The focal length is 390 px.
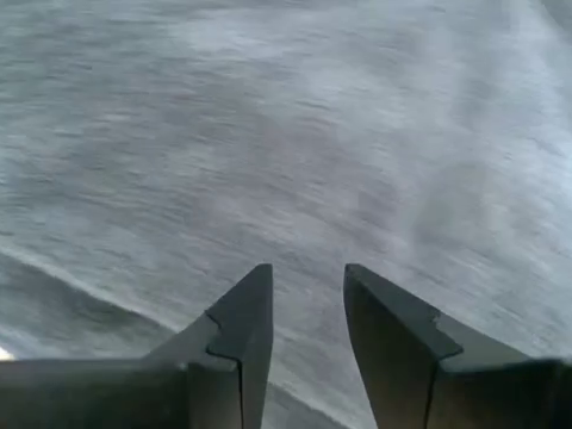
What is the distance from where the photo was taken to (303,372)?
0.575 feet

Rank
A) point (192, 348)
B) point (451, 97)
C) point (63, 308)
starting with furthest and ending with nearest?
point (451, 97), point (63, 308), point (192, 348)

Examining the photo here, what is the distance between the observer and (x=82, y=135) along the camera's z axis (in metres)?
0.167

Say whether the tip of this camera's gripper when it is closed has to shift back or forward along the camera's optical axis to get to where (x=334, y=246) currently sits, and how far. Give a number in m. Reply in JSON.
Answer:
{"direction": "forward", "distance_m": 0.078}

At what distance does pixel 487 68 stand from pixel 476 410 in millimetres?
226

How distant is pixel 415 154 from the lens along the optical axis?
0.673ft

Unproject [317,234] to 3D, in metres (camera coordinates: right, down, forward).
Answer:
(0.015, 0.010, 0.186)

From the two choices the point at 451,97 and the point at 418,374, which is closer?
the point at 418,374

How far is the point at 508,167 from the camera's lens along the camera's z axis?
8.59 inches

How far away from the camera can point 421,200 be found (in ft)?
0.663

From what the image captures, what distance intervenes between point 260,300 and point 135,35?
0.156 metres

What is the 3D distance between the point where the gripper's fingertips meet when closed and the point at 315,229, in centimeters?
7.8

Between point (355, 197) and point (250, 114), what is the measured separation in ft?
0.215

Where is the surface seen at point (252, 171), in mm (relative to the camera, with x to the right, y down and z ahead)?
(-16, -21, 183)

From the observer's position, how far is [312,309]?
18.1 cm

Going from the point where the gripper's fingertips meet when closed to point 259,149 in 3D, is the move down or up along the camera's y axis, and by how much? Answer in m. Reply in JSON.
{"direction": "up", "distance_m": 0.051}

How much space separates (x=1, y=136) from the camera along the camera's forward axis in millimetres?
159

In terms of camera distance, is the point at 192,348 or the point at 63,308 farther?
the point at 63,308

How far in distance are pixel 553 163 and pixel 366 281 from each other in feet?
0.643

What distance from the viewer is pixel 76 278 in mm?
158

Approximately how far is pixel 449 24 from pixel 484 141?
0.070 m

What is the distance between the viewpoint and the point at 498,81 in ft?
0.738

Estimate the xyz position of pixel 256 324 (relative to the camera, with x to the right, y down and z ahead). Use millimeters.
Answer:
(-5, 21, 72)

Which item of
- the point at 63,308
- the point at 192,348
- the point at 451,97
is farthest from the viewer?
the point at 451,97

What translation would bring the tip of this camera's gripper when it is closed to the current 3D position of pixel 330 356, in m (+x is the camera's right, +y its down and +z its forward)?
(0.013, 0.046, 0.070)

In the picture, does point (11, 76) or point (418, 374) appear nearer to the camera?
point (418, 374)

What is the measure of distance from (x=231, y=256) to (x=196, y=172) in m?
0.042
